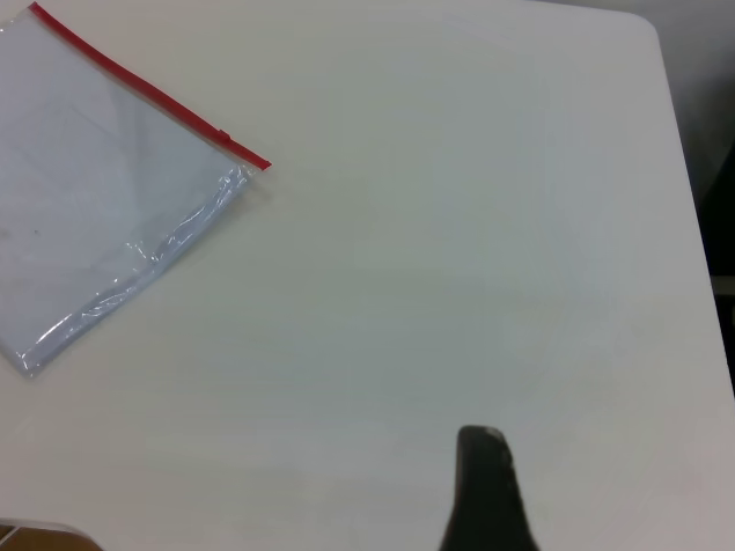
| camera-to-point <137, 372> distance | 0.485 metres |
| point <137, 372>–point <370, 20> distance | 0.416 metres |
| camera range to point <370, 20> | 0.699 metres |
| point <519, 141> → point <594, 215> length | 0.095 metres |
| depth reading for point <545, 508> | 0.455 metres |
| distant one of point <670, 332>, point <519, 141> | point <519, 141> |
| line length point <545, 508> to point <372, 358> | 0.151 metres |
